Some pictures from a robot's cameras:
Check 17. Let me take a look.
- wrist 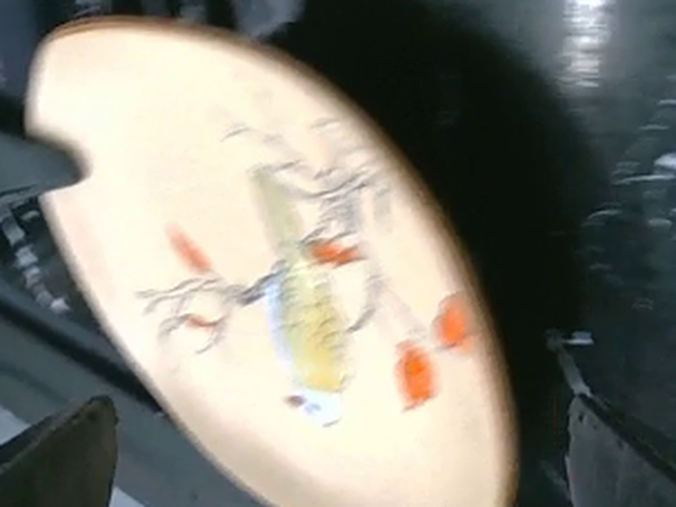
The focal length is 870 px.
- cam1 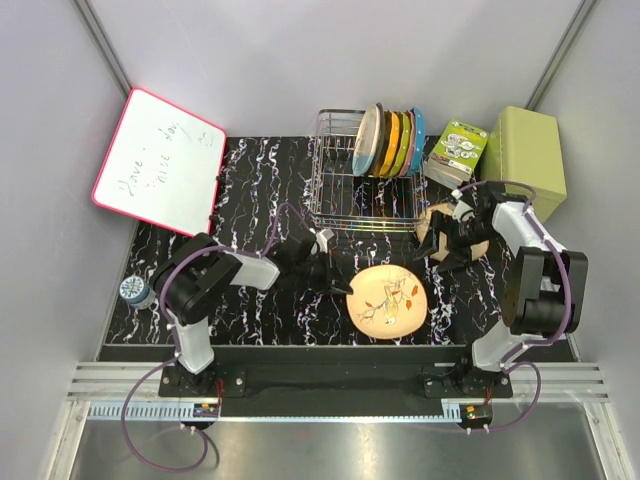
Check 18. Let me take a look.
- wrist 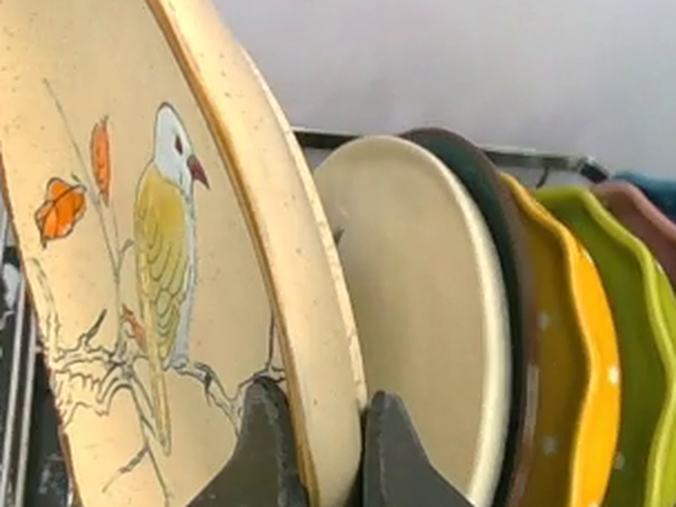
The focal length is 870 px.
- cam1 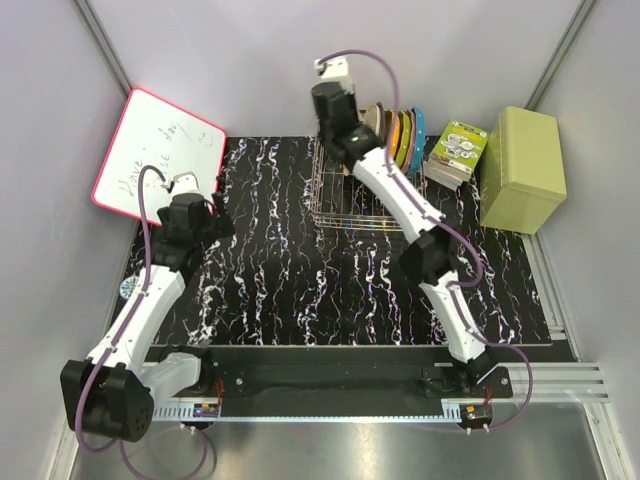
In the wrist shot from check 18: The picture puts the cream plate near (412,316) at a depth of 12 inches.
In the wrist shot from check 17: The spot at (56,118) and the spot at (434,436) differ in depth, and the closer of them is the spot at (434,436).
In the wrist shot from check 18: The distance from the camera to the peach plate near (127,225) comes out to 8 inches.
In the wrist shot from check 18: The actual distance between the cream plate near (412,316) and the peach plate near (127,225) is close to 5 inches.
